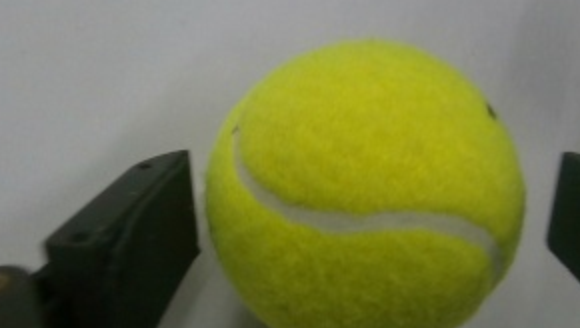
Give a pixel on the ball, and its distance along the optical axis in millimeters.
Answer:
(365, 199), 65 millimeters

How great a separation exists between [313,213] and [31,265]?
0.080m

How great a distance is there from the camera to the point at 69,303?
65 millimetres

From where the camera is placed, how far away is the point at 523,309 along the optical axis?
133 mm

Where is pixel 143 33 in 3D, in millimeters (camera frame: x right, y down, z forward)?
(-45, -41, 140)

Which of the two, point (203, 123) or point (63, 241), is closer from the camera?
point (63, 241)

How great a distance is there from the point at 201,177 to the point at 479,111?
0.083 m

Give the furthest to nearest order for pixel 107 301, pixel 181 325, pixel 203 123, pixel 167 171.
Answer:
1. pixel 203 123
2. pixel 181 325
3. pixel 167 171
4. pixel 107 301

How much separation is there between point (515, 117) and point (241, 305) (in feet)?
0.404

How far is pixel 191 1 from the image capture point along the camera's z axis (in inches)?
5.83

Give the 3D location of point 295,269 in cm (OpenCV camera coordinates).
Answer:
(0.1, 1.7, 7.0)

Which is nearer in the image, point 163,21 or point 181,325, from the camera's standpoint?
point 181,325

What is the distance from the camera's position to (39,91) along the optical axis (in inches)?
4.96

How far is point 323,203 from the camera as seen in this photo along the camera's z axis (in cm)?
6.7

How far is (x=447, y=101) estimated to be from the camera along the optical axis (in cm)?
7.0

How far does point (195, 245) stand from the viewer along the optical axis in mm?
100

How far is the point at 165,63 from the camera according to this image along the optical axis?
13.7 centimetres
